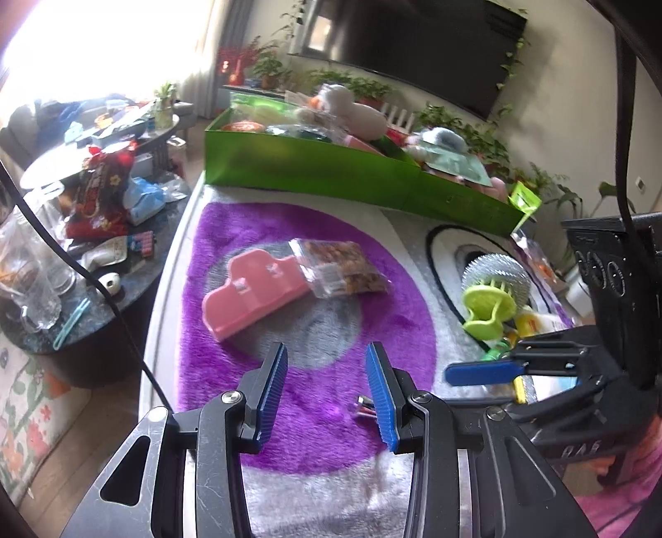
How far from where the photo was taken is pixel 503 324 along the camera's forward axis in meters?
0.245

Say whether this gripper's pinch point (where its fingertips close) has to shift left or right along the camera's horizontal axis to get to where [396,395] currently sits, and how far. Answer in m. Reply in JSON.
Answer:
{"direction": "right", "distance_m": 0.023}

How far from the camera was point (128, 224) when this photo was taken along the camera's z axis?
1.365 ft

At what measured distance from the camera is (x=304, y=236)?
0.246 m

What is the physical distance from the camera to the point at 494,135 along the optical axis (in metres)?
1.189

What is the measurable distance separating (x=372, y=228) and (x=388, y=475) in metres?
0.246

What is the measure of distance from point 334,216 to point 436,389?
20.8 cm

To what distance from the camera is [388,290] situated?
227 millimetres

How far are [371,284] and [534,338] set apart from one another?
146mm

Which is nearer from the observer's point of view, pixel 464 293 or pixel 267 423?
pixel 267 423

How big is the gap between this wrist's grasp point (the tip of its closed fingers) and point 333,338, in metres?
0.050

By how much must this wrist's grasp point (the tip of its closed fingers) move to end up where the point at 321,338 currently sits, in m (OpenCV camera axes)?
(-0.005, 0.005, 0.047)

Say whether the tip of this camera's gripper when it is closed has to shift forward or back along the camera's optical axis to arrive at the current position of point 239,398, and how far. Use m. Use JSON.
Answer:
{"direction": "back", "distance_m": 0.056}

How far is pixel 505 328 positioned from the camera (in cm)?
23.7

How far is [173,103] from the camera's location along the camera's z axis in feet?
2.133

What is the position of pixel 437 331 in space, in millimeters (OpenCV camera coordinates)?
(96, 43, 210)

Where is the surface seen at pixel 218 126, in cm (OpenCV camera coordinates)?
(-14.1, -19.9, 25.8)

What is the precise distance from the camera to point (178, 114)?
1222mm

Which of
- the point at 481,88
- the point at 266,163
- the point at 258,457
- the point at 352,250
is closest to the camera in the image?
the point at 258,457

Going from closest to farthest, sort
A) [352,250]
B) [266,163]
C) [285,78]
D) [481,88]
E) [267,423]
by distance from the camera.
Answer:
1. [267,423]
2. [352,250]
3. [266,163]
4. [481,88]
5. [285,78]

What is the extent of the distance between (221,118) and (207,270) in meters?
0.234

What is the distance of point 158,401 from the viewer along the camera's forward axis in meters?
0.121

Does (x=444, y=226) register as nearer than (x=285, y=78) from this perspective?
Yes

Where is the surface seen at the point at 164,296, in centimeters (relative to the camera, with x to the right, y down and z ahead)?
(-13.0, 1.1, 17.2)

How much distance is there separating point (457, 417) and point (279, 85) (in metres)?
2.312

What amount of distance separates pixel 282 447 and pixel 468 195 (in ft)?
1.288

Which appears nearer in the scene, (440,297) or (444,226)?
(440,297)
